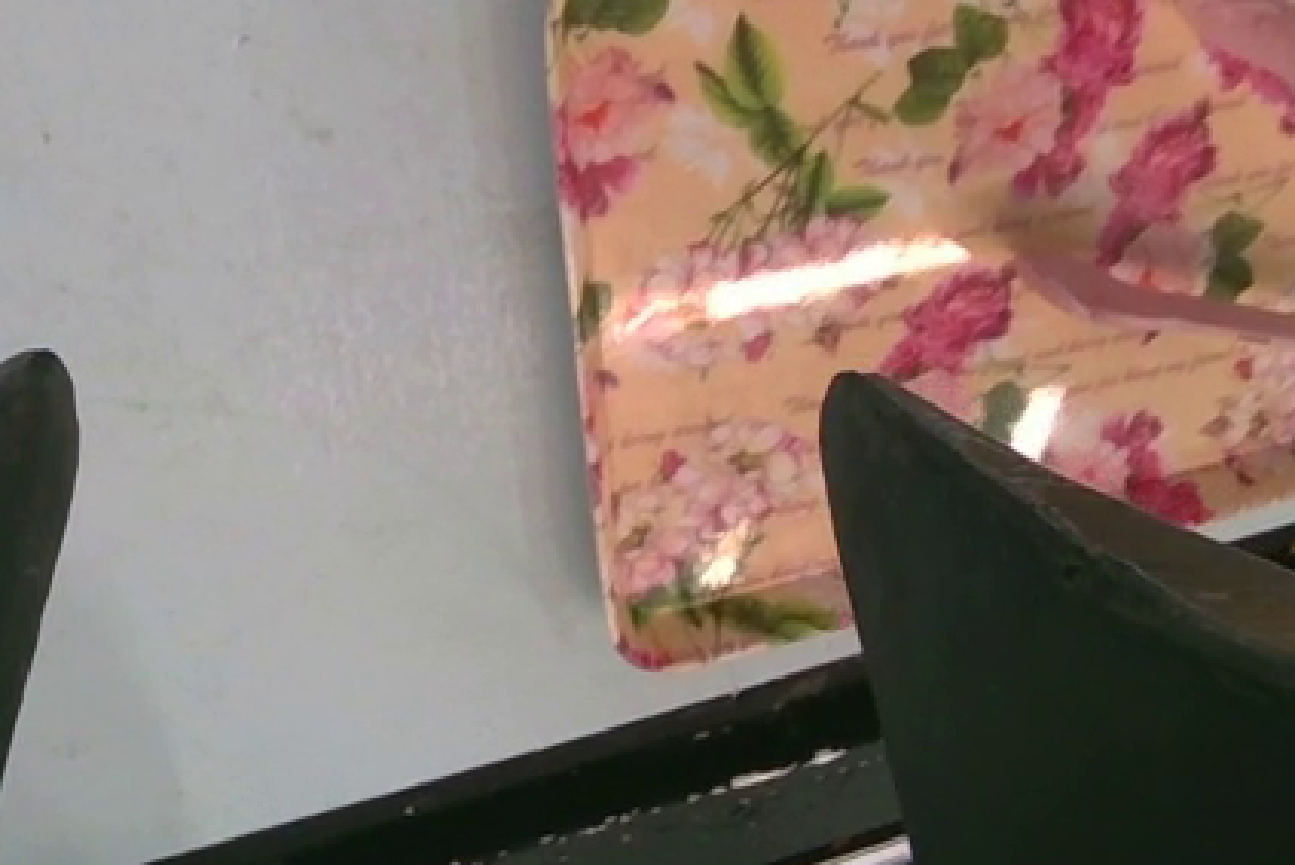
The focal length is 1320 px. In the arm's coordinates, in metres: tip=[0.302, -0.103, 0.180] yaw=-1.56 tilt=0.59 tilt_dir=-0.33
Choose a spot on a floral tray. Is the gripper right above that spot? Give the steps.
Floral tray: at (884, 77)
Where the gripper would land: (283, 85)
Offset right in the image: about 0.155 m
Offset up in the image: about -0.005 m
Image right, in the arm's axes = (cos(yaw), sin(yaw)) = (cos(-1.56), sin(-1.56)) = (0.011, -1.000)
Image up, in the arm's axes = (-sin(yaw), cos(yaw)) = (1.000, 0.011)
Move = offset right * image right + offset up * image up = 0.155 * (0.011, -1.000) + (-0.005) * (1.000, 0.011) = (-0.003, -0.155) m
New position = tip + move = (0.302, -0.103) + (-0.003, -0.155) = (0.299, -0.258) m
Length of the move = sqrt((-0.003)^2 + (-0.155)^2) = 0.155 m
Lined up (within 0.02 m)? 0.155 >= 0.02, so no
